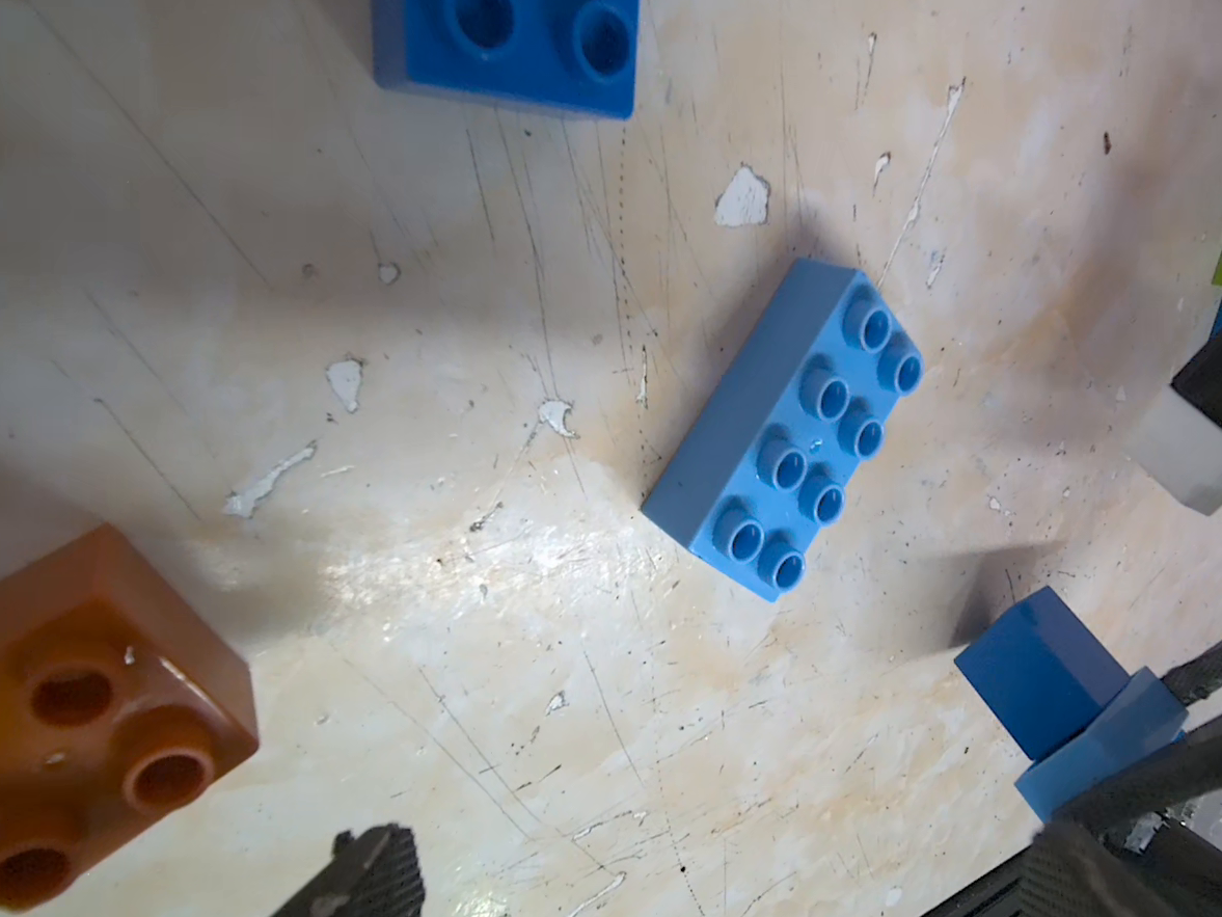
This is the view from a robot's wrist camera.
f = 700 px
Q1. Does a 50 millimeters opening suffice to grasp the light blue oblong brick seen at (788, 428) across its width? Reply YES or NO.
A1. YES

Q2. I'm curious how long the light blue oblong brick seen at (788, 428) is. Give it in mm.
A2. 61 millimeters

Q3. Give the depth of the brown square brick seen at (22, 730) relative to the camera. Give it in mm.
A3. 83 millimeters

